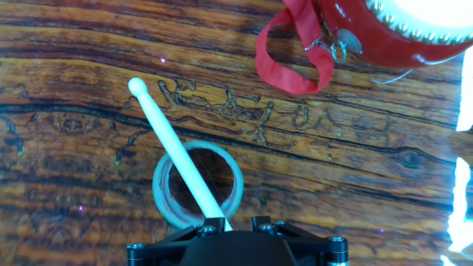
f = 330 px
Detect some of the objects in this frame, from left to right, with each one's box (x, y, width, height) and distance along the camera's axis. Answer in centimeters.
1. roll of tape: [152, 141, 92, 88]; 32.7 cm
2. red drum: [319, 0, 154, 69]; 29.0 cm

